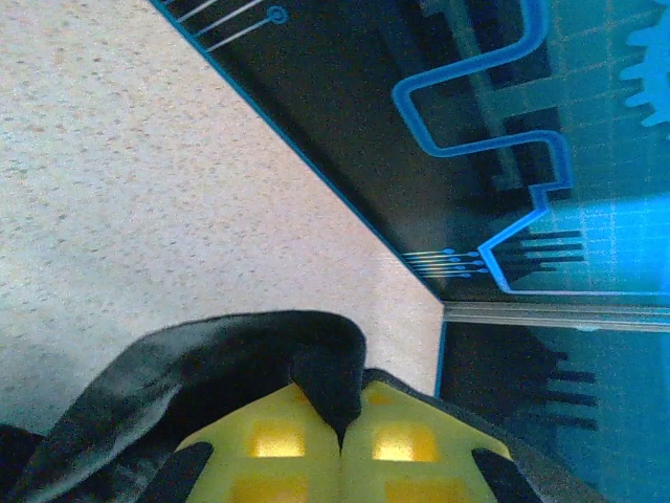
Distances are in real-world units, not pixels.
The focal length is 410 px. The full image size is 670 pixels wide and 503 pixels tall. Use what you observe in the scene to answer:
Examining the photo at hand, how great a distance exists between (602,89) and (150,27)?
1.350ft

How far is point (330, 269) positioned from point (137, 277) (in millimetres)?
283

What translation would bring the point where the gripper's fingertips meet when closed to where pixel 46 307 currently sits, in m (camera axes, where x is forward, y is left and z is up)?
(0.184, 0.200, -0.005)

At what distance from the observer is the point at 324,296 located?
0.552m

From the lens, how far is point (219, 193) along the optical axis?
41.0cm

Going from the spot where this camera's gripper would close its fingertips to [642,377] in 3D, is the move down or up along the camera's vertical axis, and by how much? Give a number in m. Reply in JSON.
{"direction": "down", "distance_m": 0.201}

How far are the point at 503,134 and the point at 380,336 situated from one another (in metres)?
0.376

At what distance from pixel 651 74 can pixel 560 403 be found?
0.660 metres

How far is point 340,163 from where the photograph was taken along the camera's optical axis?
561 mm

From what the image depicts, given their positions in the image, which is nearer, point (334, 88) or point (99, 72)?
point (99, 72)

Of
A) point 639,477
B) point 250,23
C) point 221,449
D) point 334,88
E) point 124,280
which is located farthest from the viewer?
point 639,477

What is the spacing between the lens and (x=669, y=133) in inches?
15.84

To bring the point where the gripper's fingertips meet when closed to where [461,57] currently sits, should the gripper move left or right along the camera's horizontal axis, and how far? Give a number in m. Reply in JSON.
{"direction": "right", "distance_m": 0.114}

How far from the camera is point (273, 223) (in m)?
0.475

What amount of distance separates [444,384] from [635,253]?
19.13 inches

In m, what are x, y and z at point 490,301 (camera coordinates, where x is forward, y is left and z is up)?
(0.918, -0.351, -0.114)

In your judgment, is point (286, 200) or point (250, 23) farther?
point (286, 200)

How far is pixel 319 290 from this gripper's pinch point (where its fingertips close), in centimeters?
45.3

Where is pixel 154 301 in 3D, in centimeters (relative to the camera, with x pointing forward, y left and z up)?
(34.5, 15.3, -4.3)

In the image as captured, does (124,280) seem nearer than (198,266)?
Yes

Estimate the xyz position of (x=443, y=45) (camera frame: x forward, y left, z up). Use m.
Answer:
(0.363, -0.097, 0.184)

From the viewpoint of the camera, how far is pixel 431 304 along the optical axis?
89.3 cm

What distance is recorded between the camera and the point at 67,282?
28.9 cm

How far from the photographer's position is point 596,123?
0.409m

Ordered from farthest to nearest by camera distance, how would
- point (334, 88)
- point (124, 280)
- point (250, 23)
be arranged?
point (334, 88) → point (250, 23) → point (124, 280)

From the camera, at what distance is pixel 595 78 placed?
36.3cm

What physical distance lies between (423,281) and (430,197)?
304 millimetres
